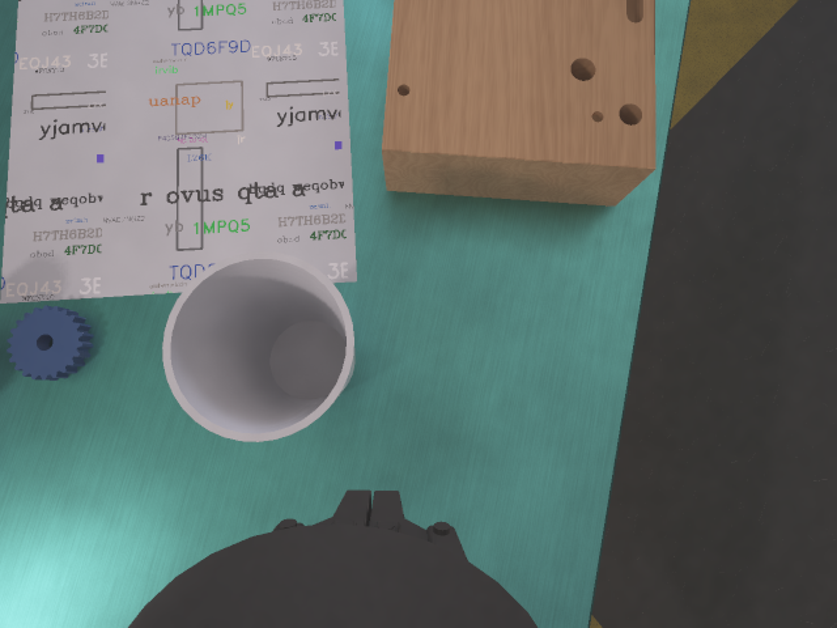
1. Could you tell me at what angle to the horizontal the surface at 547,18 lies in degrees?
0
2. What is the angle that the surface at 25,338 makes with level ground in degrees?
0
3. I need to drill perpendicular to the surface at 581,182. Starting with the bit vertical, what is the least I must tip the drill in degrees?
90
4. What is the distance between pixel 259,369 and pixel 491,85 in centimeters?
19
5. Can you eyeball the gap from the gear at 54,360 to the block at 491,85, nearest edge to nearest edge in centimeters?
19
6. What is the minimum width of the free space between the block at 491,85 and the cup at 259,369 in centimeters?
8
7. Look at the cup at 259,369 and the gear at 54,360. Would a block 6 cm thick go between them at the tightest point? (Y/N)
Y
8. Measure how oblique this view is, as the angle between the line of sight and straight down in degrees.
9
